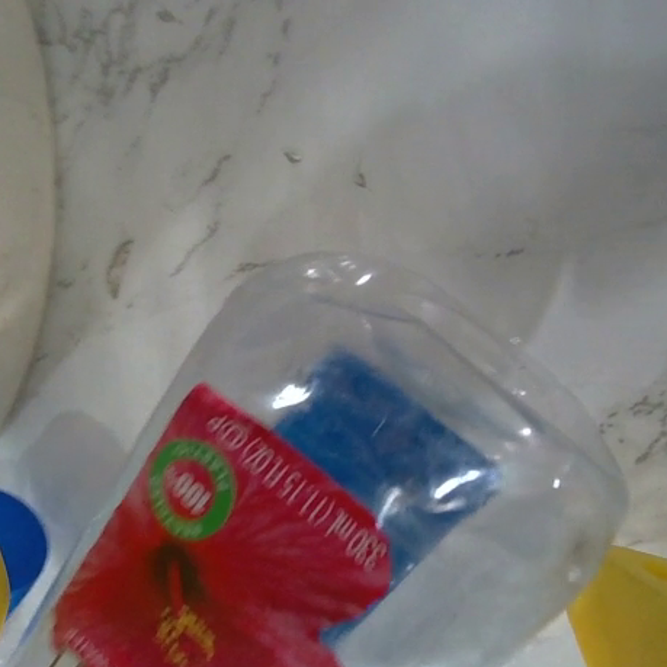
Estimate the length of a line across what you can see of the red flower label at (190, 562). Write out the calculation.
Physical size ≈ 3.4 cm
Opposite edges: (114, 514), (329, 649)
Size in the image = √((329 − 114)² + (649 − 514)²) = 254 px
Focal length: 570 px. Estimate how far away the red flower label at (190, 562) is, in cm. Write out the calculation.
Depth = focal length × physical size / size in the image = 570 × 3.4 / 254 = 7.6 cm
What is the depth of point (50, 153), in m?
0.130
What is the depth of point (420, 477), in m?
0.071
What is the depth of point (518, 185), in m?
0.100
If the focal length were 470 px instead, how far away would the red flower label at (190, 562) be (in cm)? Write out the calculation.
Depth = focal length × physical size / size in the image = 470 × 3.4 / 254 = 6.3 cm
